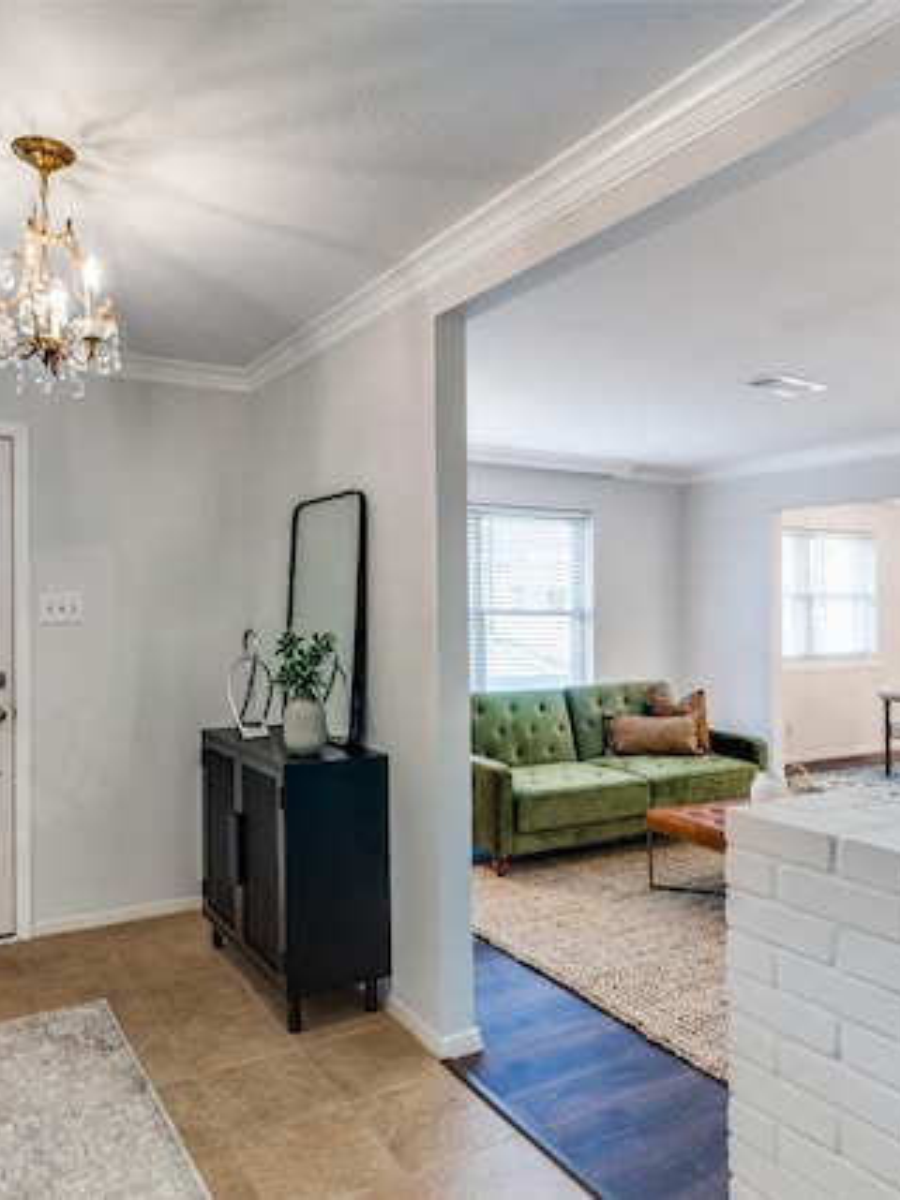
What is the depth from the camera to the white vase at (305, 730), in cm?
299.6
